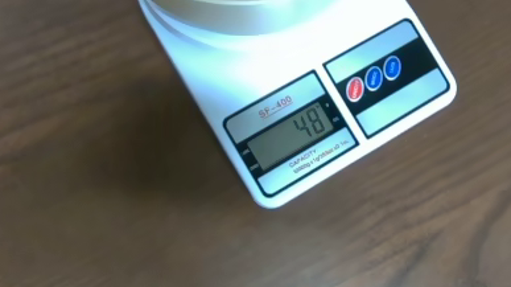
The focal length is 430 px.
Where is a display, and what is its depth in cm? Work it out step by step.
Position in the image: (308, 126)
Endpoints: (255, 156), (326, 115)
Size in the image = sqrt((326 - 255)**2 + (156 - 115)**2) = 82 px
True size ~ 5.2 cm
Distance from the camera = focal length * true size / size in the image = 430 * 5.2 / 82 = 27.3 cm
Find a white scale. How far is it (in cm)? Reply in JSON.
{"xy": [310, 90], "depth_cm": 27.1}
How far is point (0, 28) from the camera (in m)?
0.290
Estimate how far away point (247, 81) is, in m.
0.267
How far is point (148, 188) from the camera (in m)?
0.275
